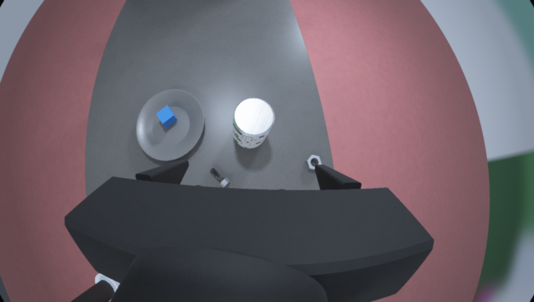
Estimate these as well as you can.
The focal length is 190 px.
fingertips—the block at (166, 116) distance in cm? Tell me briefly.
Something like 32.7 centimetres.

What's the left-right, up-down, front-back correction to get the jaws on the bolt at (220, 177) in cm? Tell me briefly.
Move 8.8 centimetres to the left, 13.4 centimetres down and 22.5 centimetres forward.

Tell me how far the end effector's fingertips are from the nut at (308, 162). (in cm) Tell me briefly.
It's 31.2 centimetres.

How far must the end effector move forward until its tips are level with the plate at (176, 133) in cm? Tell me briefly.
Something like 26.7 centimetres.

So how far away from us is pixel (317, 106) in this picture in cm? Tell me briefly.
I'd say 46.8 centimetres.

Which is closer to the gripper's jaws: the can at (252, 122), or pixel (157, 103)? Tell me briefly.
Should be the can at (252, 122).

